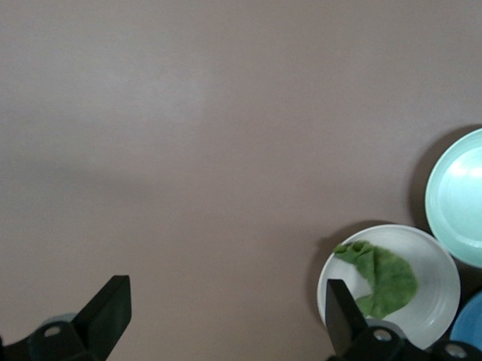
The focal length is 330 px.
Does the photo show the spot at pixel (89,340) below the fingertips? Yes.
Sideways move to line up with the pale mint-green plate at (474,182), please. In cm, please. 32.2 cm to the right.
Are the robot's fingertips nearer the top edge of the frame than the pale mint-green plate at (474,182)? No.
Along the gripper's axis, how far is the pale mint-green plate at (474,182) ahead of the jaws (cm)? Approximately 29.6 cm.
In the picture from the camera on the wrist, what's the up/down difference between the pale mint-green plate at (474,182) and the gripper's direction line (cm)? 1.8 cm up.
